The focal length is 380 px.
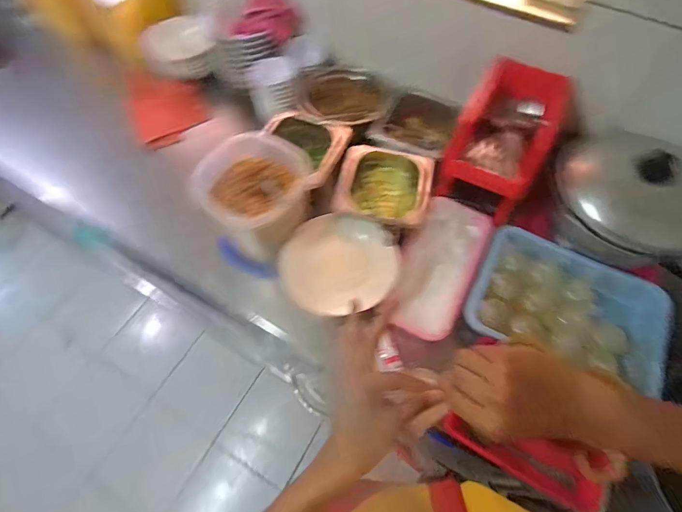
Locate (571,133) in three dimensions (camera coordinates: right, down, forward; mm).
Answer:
(410, -219, 657)

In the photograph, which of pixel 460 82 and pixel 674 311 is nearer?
pixel 674 311

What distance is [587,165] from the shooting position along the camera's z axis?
0.651 meters

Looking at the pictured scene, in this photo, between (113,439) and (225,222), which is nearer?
(225,222)

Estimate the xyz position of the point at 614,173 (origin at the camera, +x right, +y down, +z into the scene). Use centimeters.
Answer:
(46.0, -13.8, 61.7)

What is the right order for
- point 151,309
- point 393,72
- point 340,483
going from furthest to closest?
point 151,309
point 393,72
point 340,483

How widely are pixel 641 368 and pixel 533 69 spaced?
1.741ft

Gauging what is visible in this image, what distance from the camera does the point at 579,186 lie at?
67.6 cm

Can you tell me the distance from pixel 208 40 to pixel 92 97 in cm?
57.0

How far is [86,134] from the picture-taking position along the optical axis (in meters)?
1.306

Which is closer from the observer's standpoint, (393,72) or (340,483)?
(340,483)

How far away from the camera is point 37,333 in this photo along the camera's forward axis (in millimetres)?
2007

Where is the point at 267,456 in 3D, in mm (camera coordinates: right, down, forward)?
(-256, 700, 1337)

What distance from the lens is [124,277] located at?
151.0 cm

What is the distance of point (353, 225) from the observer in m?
0.661

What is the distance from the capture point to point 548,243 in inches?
26.23

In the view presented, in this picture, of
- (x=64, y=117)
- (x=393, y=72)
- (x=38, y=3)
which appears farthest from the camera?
(x=64, y=117)

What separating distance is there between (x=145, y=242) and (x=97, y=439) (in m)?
0.963

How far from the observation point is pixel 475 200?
2.399ft

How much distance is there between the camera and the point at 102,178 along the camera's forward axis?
4.542 ft

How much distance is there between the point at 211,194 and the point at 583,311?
650 millimetres

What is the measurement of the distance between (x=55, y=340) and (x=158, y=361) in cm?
81.1

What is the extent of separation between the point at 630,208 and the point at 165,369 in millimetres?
1772
